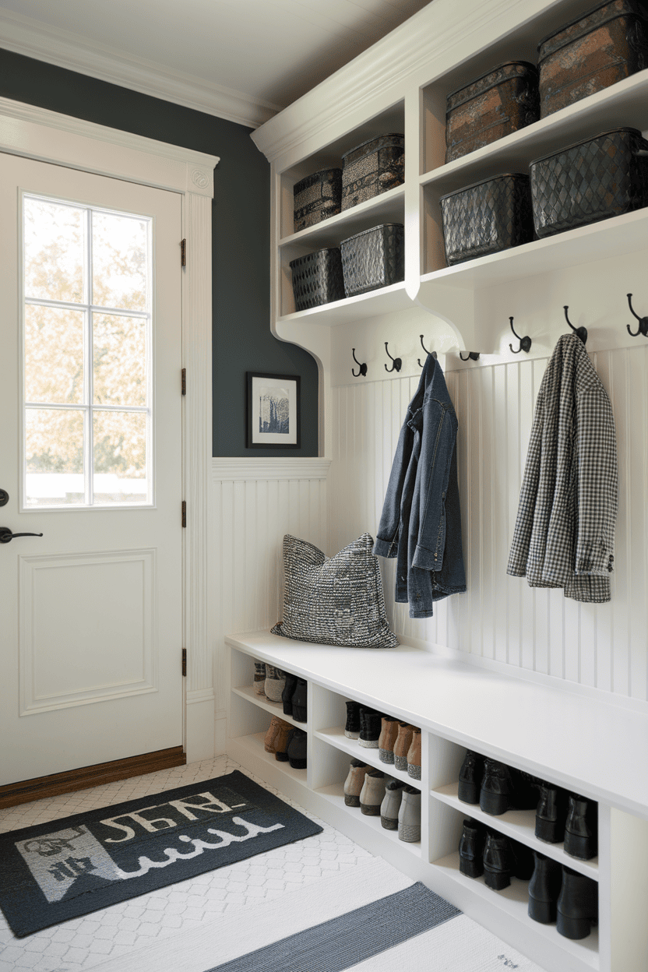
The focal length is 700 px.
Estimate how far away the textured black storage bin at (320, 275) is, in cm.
268.2
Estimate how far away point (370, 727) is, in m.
2.186
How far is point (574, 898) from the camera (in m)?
1.553
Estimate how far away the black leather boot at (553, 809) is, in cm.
160.7
